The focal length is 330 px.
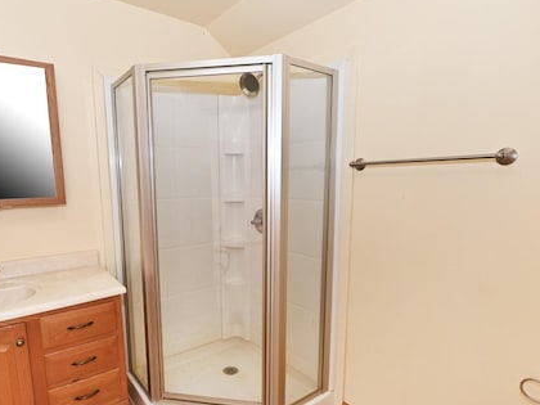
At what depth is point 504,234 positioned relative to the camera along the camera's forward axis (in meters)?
1.29

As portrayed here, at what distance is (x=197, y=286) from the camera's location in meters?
2.22

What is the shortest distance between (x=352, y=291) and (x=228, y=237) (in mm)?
939

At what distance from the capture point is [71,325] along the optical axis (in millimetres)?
1296

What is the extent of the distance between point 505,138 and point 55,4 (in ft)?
6.80

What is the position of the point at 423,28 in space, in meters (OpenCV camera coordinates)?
(0.60, -0.69, 1.48)

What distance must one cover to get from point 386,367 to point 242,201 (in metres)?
1.25

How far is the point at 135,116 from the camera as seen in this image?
5.24 ft

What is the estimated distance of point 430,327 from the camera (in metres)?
1.50

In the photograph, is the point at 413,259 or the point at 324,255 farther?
the point at 324,255

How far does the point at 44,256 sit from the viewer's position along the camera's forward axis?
163 cm

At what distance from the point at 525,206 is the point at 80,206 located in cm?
198

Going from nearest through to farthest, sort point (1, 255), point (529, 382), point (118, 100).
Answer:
point (529, 382)
point (1, 255)
point (118, 100)

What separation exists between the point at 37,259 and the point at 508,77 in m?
2.16

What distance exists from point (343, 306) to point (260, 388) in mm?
632

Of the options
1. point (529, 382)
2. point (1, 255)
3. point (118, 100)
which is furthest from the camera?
point (118, 100)

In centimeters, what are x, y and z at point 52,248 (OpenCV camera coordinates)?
(-118, 25, 167)

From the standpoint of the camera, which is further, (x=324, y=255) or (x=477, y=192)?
(x=324, y=255)

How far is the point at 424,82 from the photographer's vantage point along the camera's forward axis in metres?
1.48

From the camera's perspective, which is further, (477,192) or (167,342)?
(167,342)

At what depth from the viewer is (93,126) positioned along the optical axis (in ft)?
5.85

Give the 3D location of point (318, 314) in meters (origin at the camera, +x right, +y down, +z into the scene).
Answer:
(0.26, 0.63, 1.86)

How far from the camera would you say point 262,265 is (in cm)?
165
